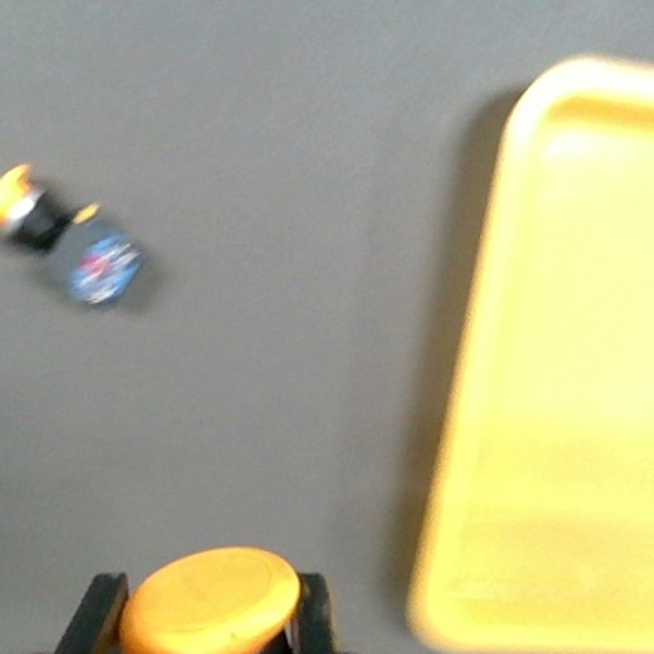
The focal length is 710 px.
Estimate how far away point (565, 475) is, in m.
0.433
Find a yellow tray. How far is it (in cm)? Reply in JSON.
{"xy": [623, 510], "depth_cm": 44.4}
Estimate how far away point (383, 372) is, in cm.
41.0
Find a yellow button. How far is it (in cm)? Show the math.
Pixel: (217, 605)
Opposite edges: (122, 640), (297, 581)
Size in pixels = √((297 − 122)² + (640 − 581)²) = 185 px
True size ≈ 3.8 cm
Distance from the camera = focal length × true size / size in pixels = 710 × 3.8 / 185 = 14.6 cm
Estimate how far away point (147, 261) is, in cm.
38.4
